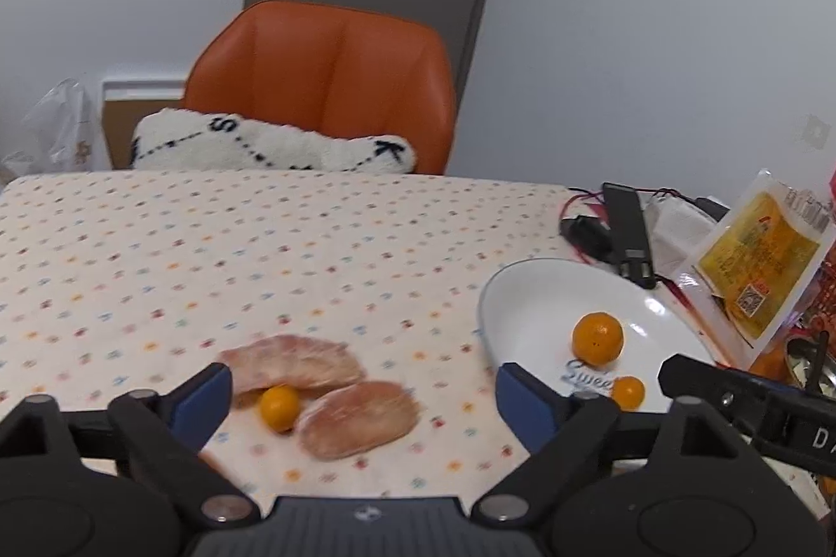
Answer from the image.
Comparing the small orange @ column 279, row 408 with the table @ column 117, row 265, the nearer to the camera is the small orange.
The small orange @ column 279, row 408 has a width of 2.4 cm.
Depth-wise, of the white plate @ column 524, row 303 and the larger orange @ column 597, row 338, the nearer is the larger orange.
